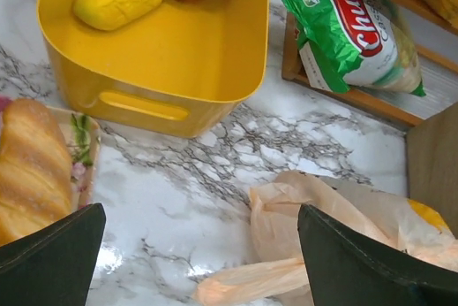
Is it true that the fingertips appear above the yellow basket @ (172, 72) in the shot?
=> No
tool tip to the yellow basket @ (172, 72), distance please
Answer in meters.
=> 0.320 m
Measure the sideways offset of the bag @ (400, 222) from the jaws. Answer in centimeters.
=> Right: 17.9 cm
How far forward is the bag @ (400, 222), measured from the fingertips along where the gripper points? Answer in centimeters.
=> 8.5 cm
